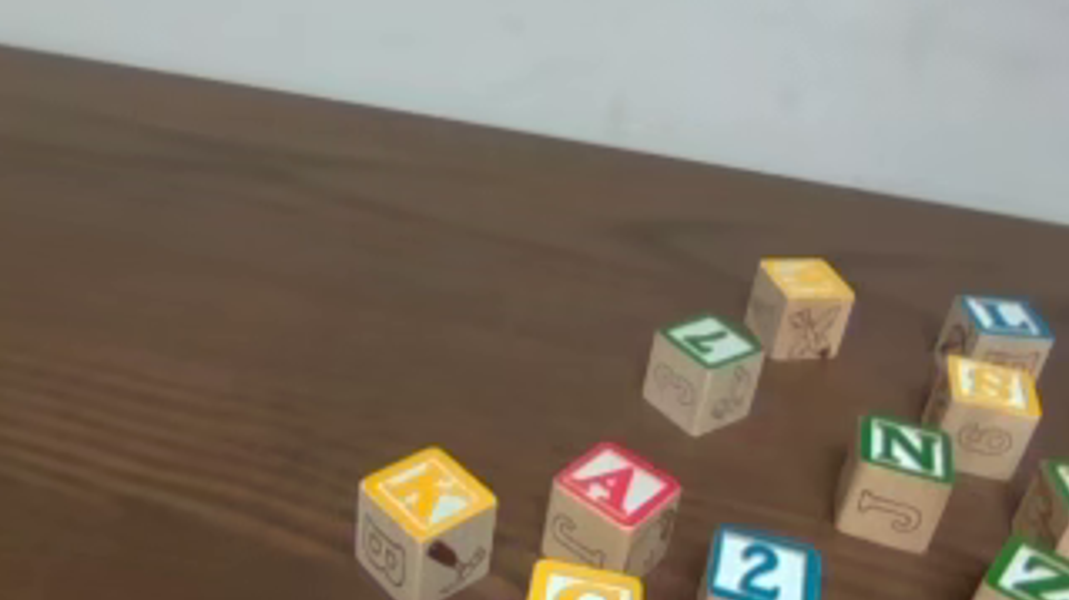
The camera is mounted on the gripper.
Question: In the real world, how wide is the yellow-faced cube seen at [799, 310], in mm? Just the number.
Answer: 41

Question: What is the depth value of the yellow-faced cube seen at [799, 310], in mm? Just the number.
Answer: 433

